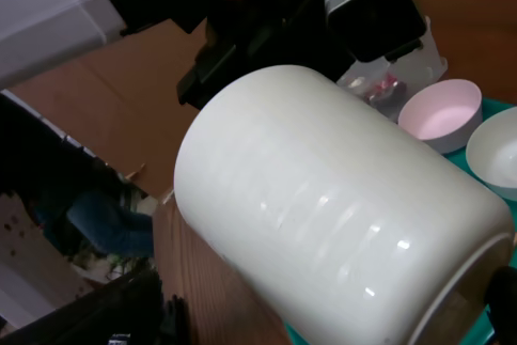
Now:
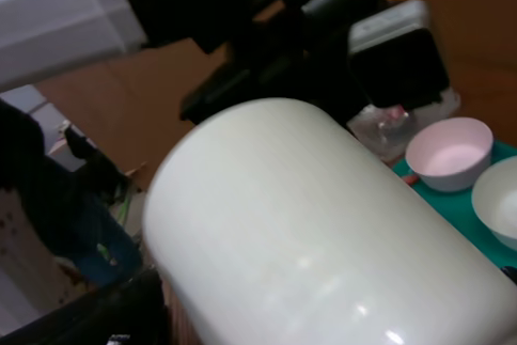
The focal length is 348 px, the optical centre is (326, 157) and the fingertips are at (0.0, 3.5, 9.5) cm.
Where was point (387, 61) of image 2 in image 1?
[362, 13]
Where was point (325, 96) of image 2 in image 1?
[312, 60]
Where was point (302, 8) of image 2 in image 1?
out of view
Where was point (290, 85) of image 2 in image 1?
[277, 55]
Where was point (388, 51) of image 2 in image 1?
[362, 2]
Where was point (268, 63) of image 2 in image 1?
[252, 36]
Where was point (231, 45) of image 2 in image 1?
[210, 25]
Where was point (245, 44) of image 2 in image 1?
[223, 21]
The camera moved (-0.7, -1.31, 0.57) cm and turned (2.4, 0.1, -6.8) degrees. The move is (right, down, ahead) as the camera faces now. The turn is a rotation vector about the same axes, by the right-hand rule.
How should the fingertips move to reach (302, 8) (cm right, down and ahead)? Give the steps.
Match in image 1: out of view, so can't triangulate
Estimated depth ≈ 22.0 cm
Right of the camera = (x - centre x) × depth / focal length = (302 - 326) × 22.0 / 348 = -1.5 cm
Down from the camera = (y - centre y) × depth / focal length = (8 - 157) × 22.0 / 348 = -9.4 cm
From the fingertips = (right, down, depth) - fingertips = (-1.5, -9.4, 22.0) - (0.0, 3.5, 9.5) = (-1.5, -12.9, 12.5) cm
Between the fingers? no
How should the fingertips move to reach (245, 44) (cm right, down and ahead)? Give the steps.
Match in image 1: (223, 21)
Lens distortion: small
With the camera's turn undone = (223, 21) rotated by (-2.4, -0.1, 6.8) degrees = (240, 26)
Parallax in y = 26 - 44 = -18 px
Pixels from centre = 26 - 157 = -131 px
Depth = (focal length × move down - pixels from centre × move ahead) / parallax = (348 × (-1.31) - (-131) × 0.57) / (-18) = (-455.88 - (-74.67)) / (-18) = -381.21 / (-18) = 21.2 cm
Right of the camera = (x - centre x) × depth / focal length = (245 - 326) × 21.2 / 348 = -4.9 cm
Down from the camera = (y - centre y) × depth / focal length = (44 - 157) × 21.2 / 348 = -6.9 cm
From the fingertips = (right, down, depth) - fingertips = (-4.9, -6.9, 21.2) - (0.0, 3.5, 9.5) = (-4.9, -10.4, 11.7) cm
Between the fingers? no
